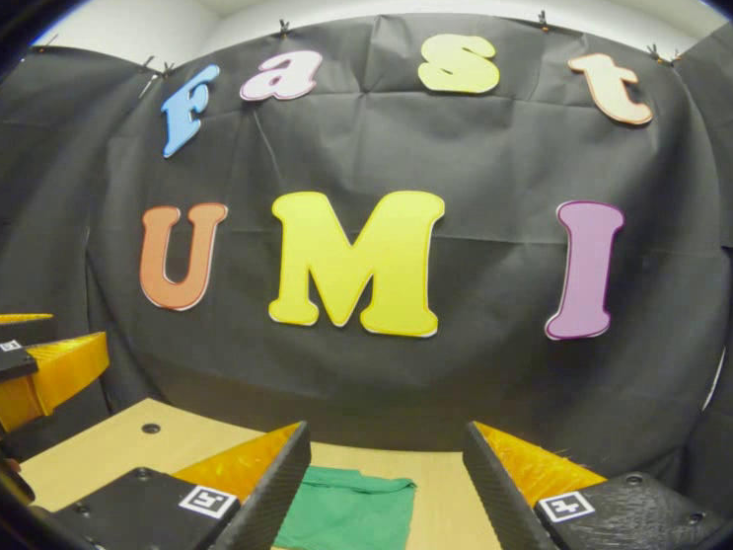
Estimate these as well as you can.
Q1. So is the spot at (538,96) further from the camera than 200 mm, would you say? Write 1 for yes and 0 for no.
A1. 1

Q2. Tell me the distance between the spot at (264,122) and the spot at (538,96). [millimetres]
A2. Roughly 678 mm in a straight line.

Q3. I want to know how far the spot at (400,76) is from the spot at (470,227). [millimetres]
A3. About 460 mm.

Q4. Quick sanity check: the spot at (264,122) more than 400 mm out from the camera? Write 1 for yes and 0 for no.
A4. 1

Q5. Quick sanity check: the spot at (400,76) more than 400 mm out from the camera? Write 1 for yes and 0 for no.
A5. 1

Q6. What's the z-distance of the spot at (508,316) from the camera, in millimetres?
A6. I'd estimate 552 mm.

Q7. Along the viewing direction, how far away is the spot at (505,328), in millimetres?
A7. The camera is 553 mm from the spot at (505,328).

